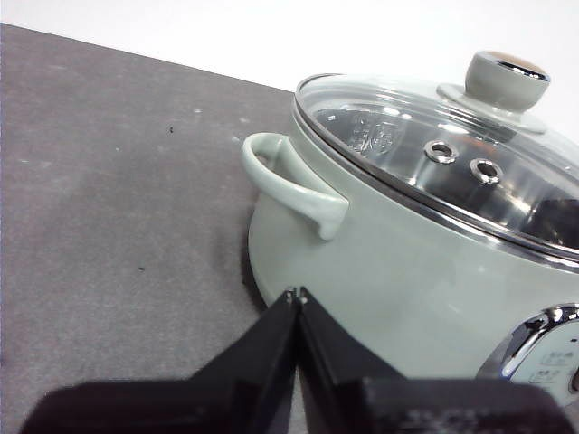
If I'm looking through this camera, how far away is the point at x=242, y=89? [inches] ~27.0 inches
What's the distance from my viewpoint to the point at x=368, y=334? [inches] ~8.7 inches
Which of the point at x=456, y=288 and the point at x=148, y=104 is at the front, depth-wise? the point at x=456, y=288
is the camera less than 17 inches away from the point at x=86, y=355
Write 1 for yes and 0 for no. 1
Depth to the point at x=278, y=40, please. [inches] ~28.0 inches
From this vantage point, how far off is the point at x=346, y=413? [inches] ~2.5 inches
